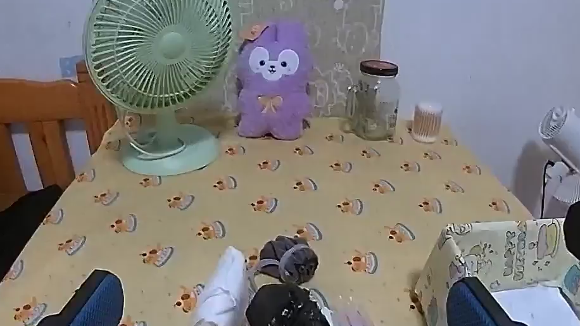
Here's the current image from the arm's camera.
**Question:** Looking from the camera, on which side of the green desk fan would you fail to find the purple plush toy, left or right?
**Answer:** left

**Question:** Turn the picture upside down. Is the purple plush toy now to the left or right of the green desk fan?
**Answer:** left

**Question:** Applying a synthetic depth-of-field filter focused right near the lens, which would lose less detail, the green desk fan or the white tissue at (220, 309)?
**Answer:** the white tissue

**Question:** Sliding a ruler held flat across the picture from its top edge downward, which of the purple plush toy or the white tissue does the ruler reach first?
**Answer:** the purple plush toy

